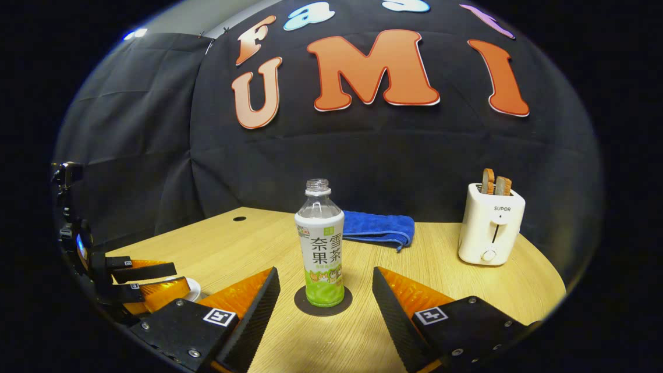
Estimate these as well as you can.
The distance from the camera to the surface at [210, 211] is 33.1 in.
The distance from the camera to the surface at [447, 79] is 15.7 in.
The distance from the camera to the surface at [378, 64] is 17.7 in.
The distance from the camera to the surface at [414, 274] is 12.2 in.
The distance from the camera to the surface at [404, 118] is 19.7 in.
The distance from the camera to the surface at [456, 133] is 18.2 in.
